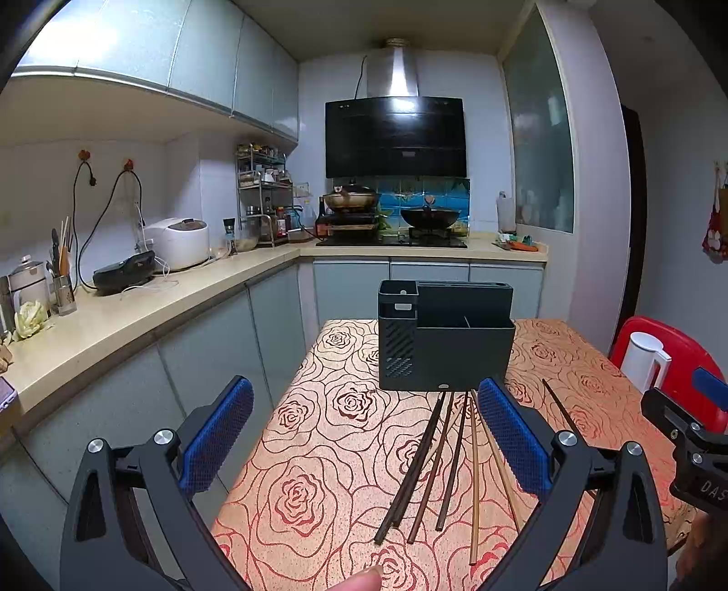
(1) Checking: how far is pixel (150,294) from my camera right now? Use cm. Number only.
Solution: 65.3
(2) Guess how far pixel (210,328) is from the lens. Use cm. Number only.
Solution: 72.9
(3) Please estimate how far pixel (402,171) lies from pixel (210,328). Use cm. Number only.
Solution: 135.2
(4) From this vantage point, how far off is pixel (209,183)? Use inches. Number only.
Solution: 45.0
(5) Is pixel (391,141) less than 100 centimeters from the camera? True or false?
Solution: False
